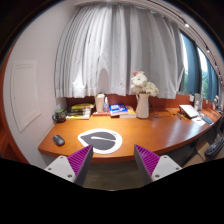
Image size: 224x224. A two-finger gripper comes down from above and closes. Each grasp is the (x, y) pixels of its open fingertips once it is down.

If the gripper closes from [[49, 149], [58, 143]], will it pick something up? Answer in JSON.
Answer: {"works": false, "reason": "finger_hits_object"}

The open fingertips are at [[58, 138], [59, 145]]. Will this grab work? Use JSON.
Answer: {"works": false, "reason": "too_narrow"}

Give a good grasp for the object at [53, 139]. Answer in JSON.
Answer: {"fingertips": [[55, 145], [63, 138]]}

